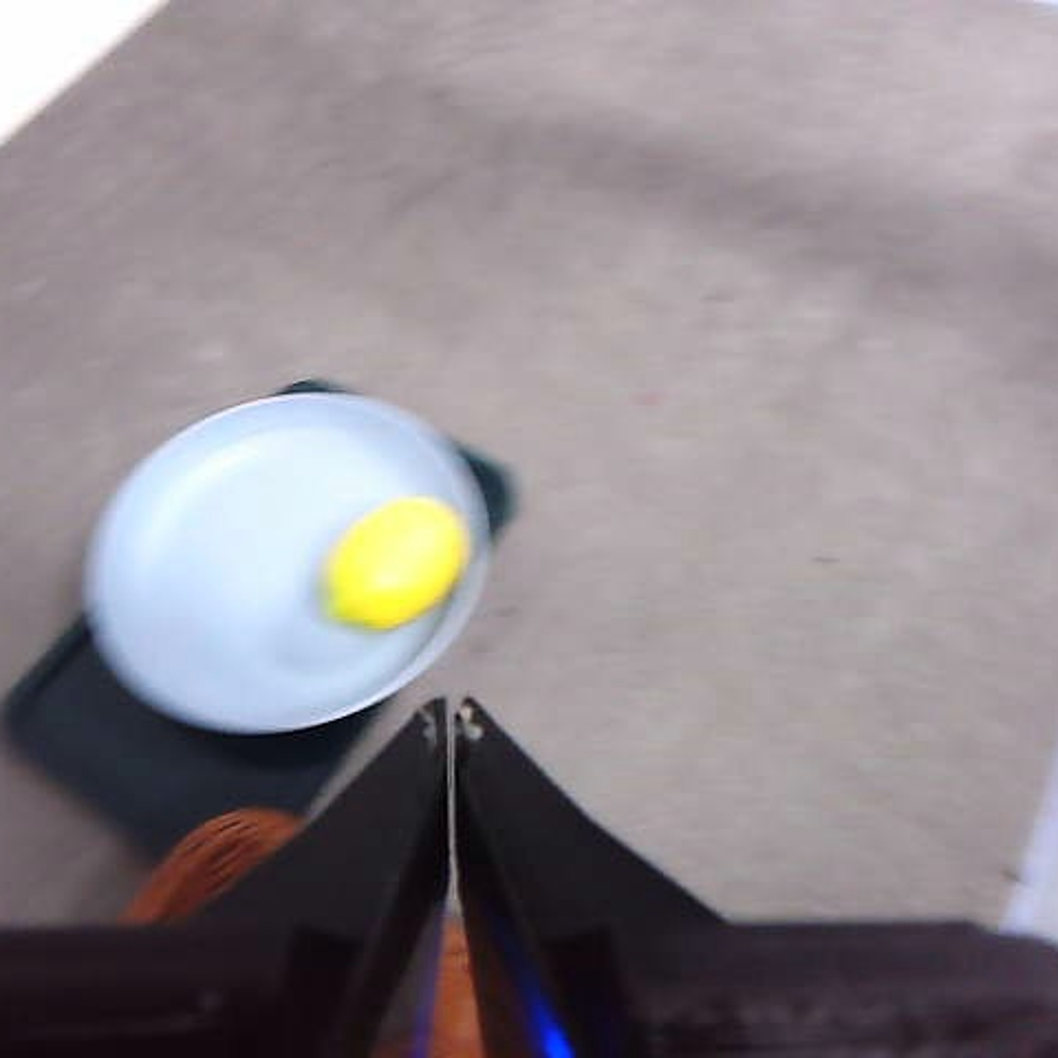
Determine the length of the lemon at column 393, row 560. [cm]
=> 8.5 centimeters
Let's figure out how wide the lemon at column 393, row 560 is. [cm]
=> 5.6 centimeters
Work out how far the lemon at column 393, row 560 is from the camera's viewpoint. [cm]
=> 48.3 centimeters
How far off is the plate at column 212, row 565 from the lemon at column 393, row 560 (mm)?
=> 121 millimeters
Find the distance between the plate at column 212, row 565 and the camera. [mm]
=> 547 millimeters
